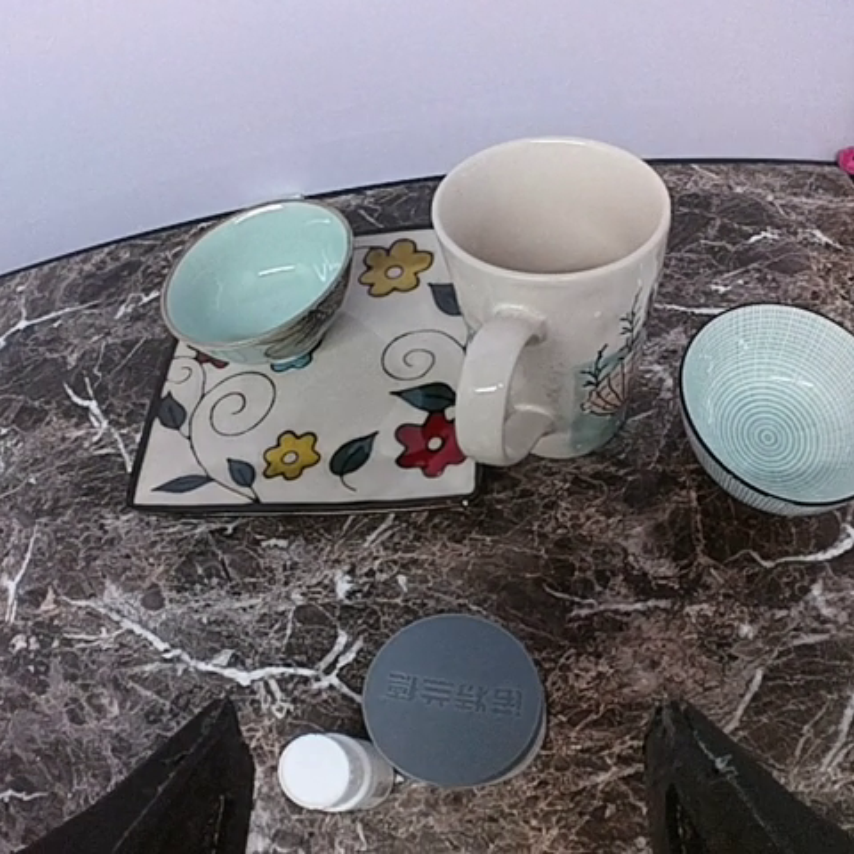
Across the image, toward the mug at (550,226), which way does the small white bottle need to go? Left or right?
right
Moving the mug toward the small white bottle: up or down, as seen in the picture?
down
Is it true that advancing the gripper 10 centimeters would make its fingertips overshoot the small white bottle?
yes
